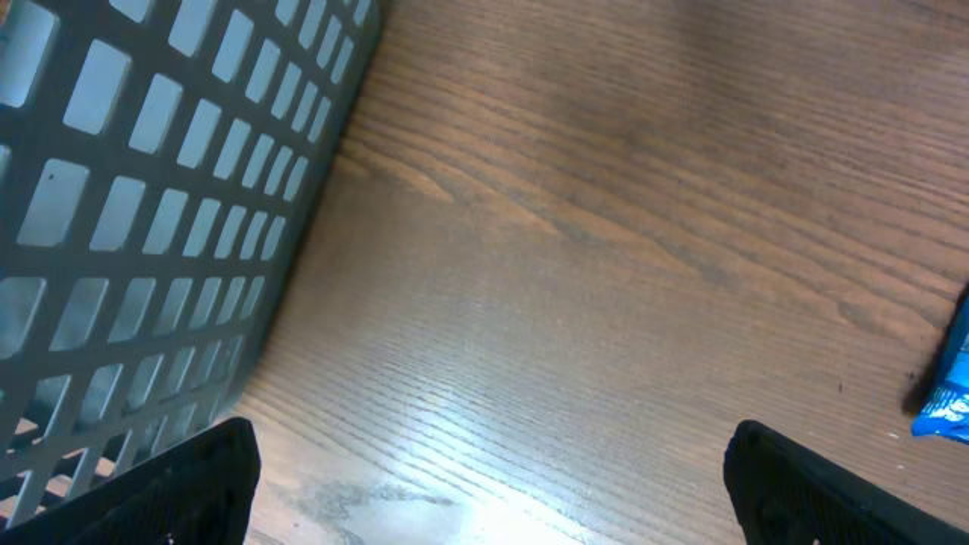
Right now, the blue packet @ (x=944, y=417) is 12.1 inches from the gripper tips.
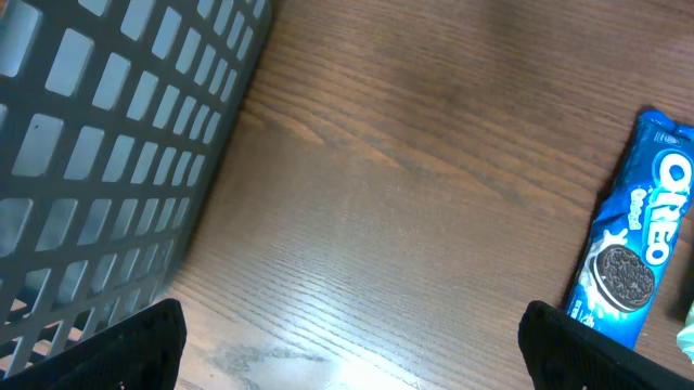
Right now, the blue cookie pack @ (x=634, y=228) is 10.6 inches from the gripper tips.
